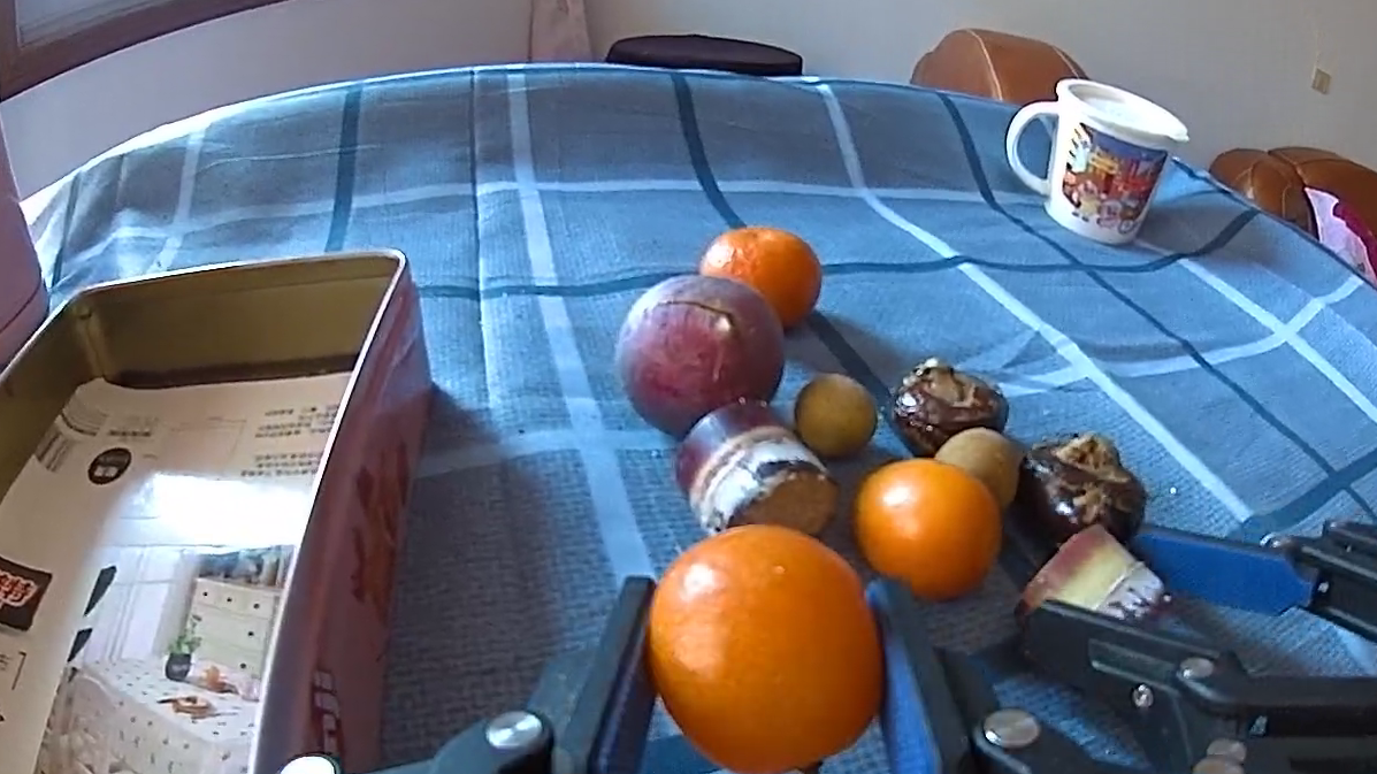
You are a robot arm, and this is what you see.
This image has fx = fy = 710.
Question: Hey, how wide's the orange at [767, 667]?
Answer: 3.3cm

